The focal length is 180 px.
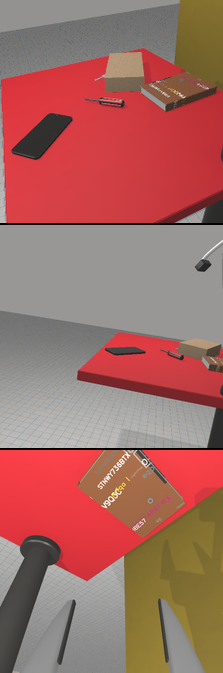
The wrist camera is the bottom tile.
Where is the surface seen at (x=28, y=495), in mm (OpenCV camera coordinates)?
(-162, -130, 386)

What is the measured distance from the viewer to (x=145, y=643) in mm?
523

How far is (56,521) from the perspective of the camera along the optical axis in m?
0.43

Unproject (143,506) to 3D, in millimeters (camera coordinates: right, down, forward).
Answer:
(65, -111, 361)

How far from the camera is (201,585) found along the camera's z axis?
47.3 centimetres

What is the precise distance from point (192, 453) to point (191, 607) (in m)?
0.36

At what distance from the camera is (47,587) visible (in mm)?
1822

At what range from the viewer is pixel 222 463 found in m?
0.31

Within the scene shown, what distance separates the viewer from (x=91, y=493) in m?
0.35

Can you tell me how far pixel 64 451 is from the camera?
1.060ft

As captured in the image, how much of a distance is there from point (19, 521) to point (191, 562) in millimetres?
465

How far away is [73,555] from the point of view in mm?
505

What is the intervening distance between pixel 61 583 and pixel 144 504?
5.017 ft

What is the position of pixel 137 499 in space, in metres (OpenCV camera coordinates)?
(0.051, -0.121, 0.351)

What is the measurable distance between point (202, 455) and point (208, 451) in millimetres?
11

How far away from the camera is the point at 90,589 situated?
6.005 feet
